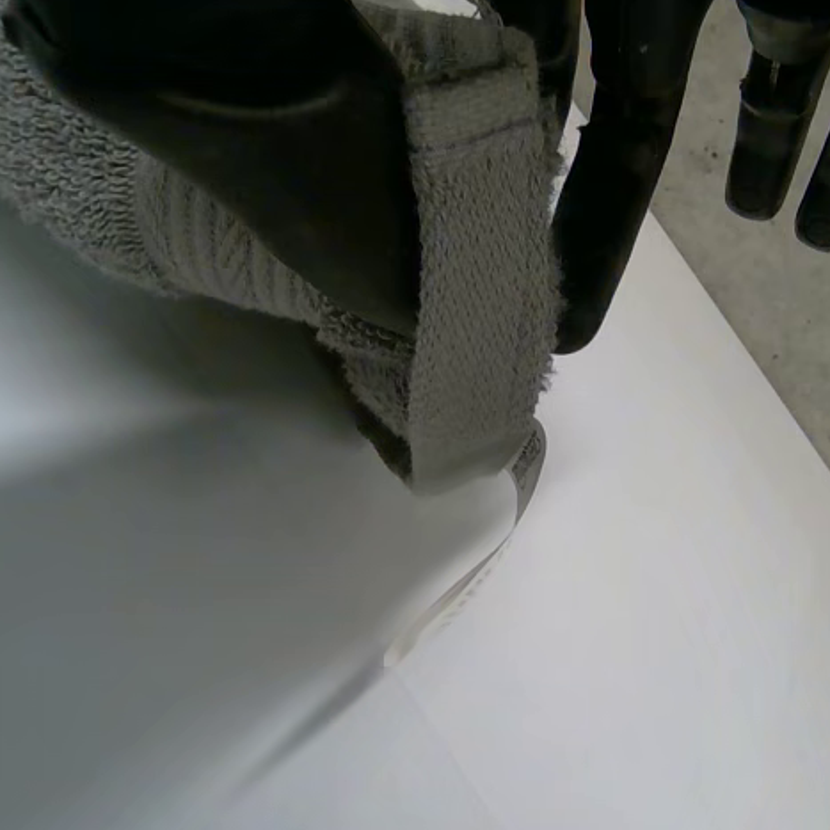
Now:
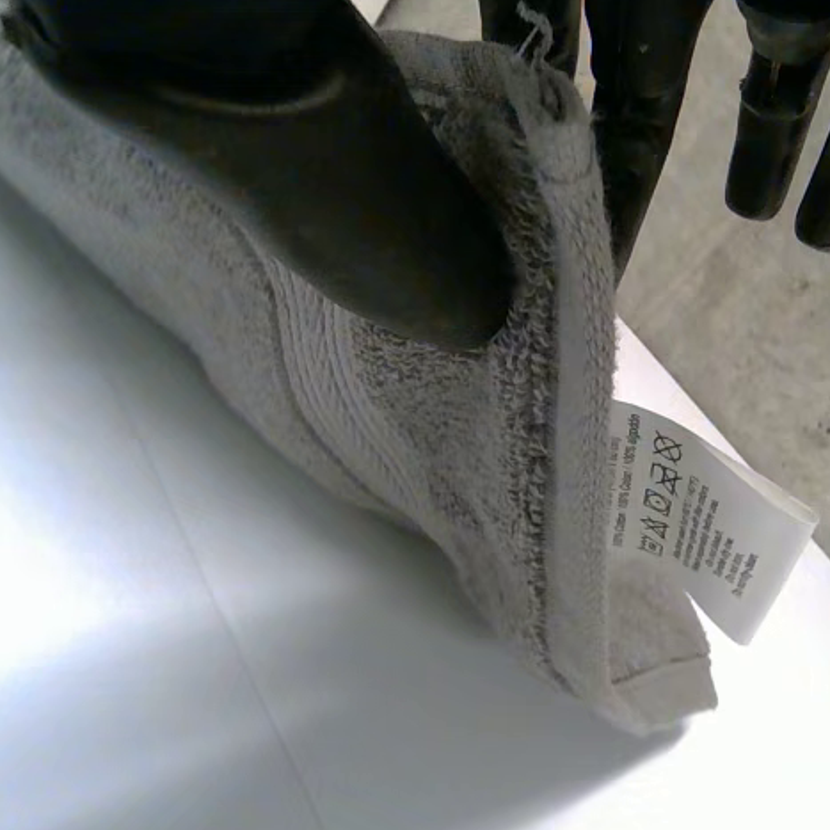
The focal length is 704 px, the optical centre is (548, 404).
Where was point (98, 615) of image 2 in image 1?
out of view
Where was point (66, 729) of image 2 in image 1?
out of view
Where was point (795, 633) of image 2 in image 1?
[655, 328]
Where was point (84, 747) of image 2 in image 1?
out of view
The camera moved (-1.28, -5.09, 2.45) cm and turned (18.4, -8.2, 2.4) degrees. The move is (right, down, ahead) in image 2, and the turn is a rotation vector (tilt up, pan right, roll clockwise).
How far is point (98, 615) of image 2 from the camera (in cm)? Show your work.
Same point in image 1: out of view, so can't triangulate
Depth: about 18.7 cm
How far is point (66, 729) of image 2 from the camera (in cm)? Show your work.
Same point in image 1: out of view, so can't triangulate
Depth: about 16.3 cm
